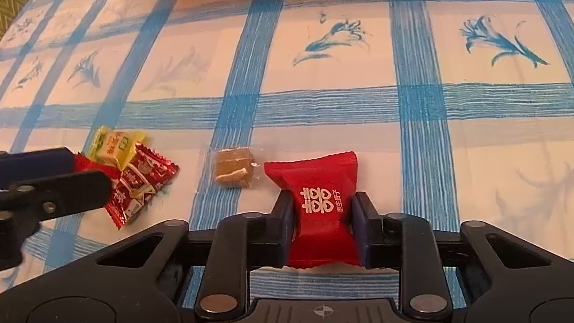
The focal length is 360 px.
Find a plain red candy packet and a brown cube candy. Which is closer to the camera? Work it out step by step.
Plain red candy packet: pixel (322, 184), depth ~ 14.2 cm
Brown cube candy: pixel (232, 167), depth ~ 19.4 cm
Depths: 14.2 < 19.4
Closer: plain red candy packet
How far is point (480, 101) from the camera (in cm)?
20.4
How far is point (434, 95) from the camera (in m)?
0.21
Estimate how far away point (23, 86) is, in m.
0.30
